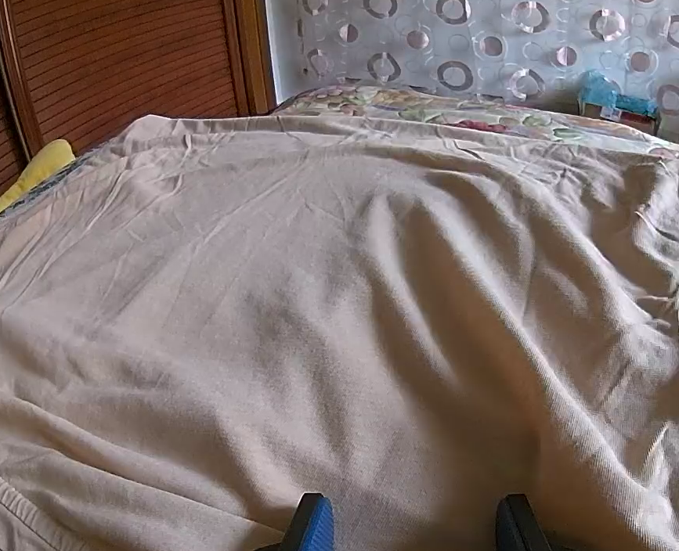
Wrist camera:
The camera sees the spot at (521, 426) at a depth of 13.3 cm.
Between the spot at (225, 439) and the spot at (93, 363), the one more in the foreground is the spot at (225, 439).
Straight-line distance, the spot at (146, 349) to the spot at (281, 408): 7.2 cm.
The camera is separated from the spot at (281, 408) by 15.4 cm.
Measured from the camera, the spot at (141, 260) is 25.4 cm away.
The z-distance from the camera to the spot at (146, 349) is 19.0 cm.
